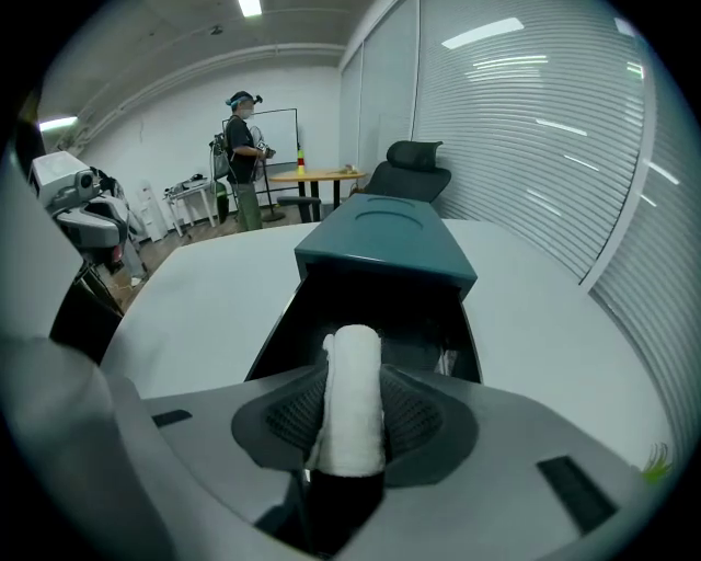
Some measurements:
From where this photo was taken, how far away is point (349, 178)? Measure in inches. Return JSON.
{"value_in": 53.1}
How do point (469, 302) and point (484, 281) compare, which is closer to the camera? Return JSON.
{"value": "point (469, 302)"}
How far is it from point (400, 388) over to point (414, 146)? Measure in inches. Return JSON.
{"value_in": 38.9}
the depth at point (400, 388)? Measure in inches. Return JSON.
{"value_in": 3.1}
